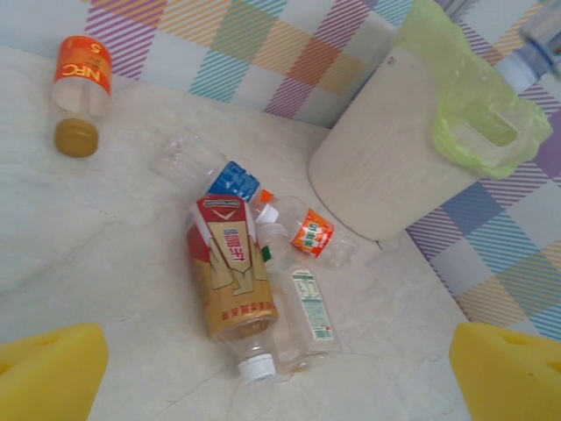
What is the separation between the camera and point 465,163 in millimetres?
465

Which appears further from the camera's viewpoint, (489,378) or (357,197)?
(357,197)

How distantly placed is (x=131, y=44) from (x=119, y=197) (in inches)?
10.26

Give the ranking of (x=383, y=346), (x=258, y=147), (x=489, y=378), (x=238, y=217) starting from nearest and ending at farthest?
(x=489, y=378) → (x=238, y=217) → (x=383, y=346) → (x=258, y=147)

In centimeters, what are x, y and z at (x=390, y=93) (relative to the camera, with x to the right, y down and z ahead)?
(16.4, -16.9, 49.0)

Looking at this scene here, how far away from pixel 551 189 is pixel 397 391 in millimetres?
447

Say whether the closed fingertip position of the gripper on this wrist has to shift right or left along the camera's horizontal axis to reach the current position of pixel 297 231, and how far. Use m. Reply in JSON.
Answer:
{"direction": "right", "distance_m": 0.028}

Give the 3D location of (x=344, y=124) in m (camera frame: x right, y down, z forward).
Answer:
(0.116, -0.146, 0.572)

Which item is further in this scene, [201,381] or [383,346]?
[383,346]

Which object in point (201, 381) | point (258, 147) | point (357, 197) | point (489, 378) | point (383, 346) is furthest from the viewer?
point (258, 147)

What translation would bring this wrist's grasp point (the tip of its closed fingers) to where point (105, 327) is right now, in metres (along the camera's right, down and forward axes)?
(-0.140, 0.060, 0.188)

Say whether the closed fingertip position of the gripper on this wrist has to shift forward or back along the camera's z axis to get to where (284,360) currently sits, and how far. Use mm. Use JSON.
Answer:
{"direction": "forward", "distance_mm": 219}

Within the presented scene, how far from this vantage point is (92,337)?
0.087 meters

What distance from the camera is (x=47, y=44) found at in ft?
1.462

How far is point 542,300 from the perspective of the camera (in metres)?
0.595

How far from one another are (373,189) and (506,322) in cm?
37.7

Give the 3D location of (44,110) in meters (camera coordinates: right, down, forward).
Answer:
(-0.262, -0.115, 0.386)

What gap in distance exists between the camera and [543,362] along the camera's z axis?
0.068 metres

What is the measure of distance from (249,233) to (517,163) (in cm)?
41.1

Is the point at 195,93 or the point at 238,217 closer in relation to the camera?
the point at 238,217

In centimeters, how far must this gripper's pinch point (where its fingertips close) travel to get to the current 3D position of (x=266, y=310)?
21.7

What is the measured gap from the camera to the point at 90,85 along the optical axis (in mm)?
373

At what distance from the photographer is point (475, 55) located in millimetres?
404

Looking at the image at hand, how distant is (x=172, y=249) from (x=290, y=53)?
0.445 metres

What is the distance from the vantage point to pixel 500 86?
403 mm

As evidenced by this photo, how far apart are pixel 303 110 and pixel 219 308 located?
0.572 metres

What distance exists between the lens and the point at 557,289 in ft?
1.900
